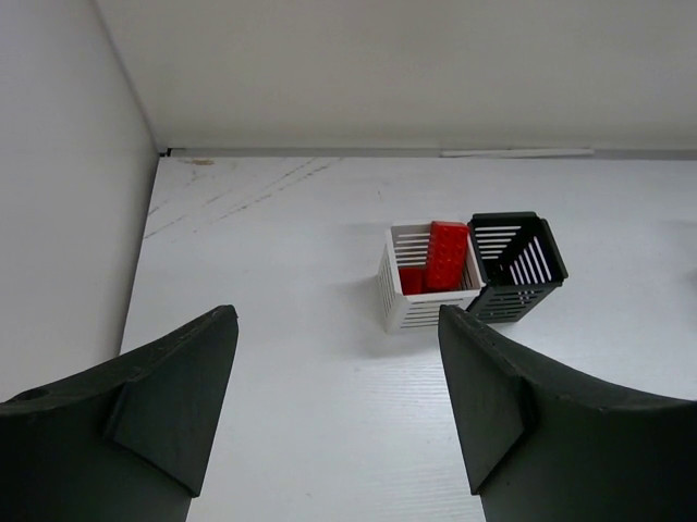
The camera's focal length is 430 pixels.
<question>For this photo, is the point at column 295, row 133 or the black bin near column 514, row 266 closer to the camera?</question>
<answer>black bin near column 514, row 266</answer>
<question>Camera distance of the point at column 125, row 99 (mm)? Number only.</question>
<answer>498</answer>
<question>Between the point at column 346, row 260 and the point at column 649, row 186, how much farther out is the latter (mm)? Number only.</question>
<answer>93</answer>
<question>Identify whichever of the point at column 401, row 472 and the point at column 282, row 62 lies farther from the camera.</question>
<answer>point at column 282, row 62</answer>
<question>What's the distance to the point at column 642, row 315 from the camera position (mm)? Number only.</question>
<answer>507</answer>
